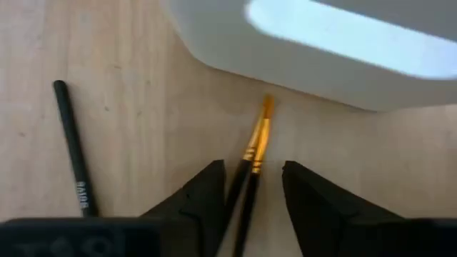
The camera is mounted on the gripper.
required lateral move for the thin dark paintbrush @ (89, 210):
left
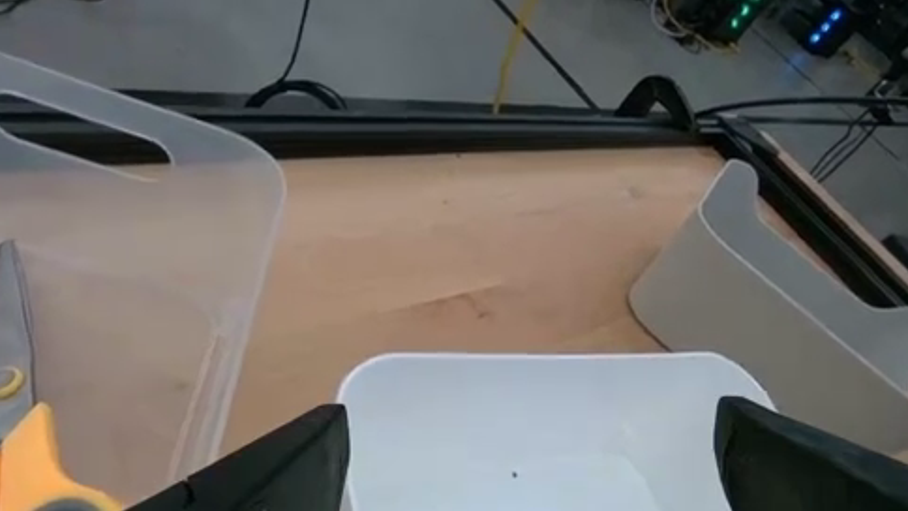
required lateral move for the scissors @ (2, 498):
left
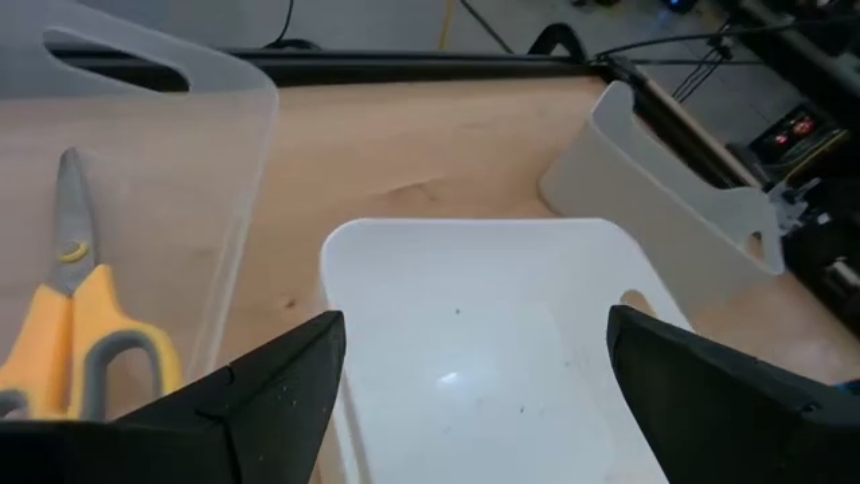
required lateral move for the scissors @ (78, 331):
left
